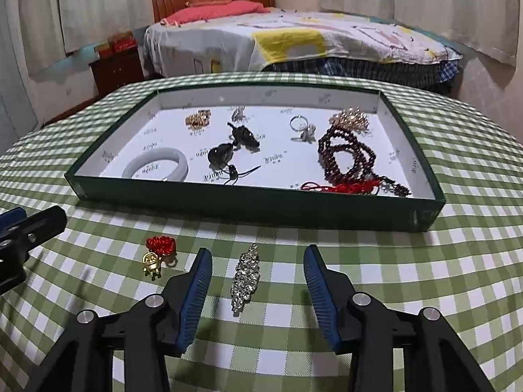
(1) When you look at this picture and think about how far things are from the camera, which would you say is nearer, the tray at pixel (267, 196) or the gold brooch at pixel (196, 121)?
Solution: The tray.
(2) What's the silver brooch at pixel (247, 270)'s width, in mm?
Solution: About 15 mm.
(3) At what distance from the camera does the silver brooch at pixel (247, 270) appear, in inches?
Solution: About 5.8 in.
